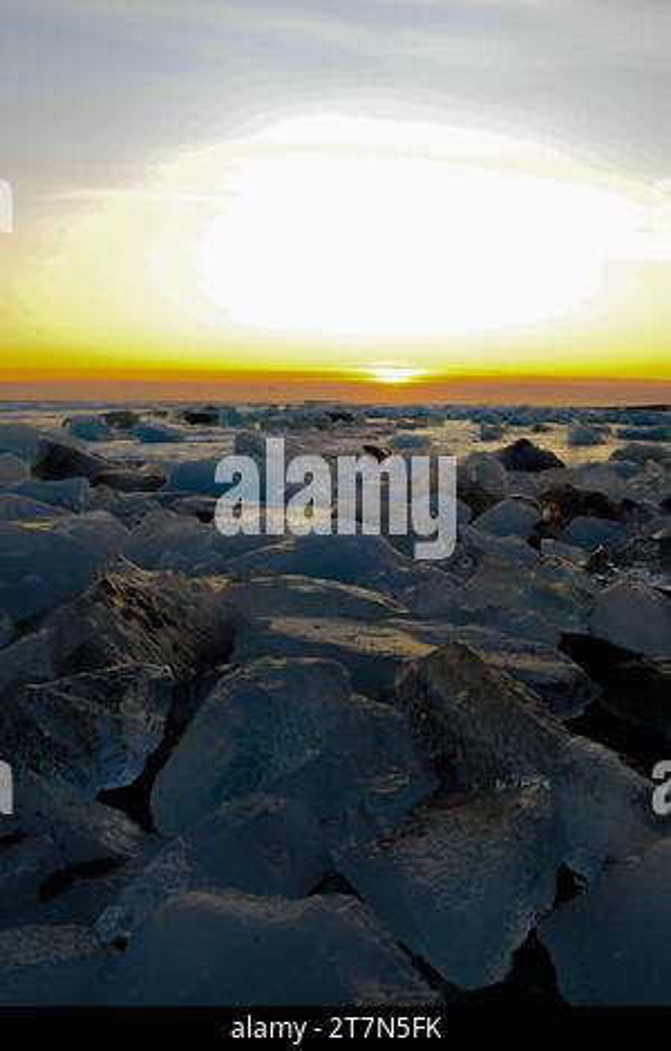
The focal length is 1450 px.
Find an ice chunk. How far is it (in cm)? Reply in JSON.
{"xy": [267, 955], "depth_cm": 186.1}
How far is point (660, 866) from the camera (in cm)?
200.2
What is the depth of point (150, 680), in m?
2.406
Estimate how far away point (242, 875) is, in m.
2.048
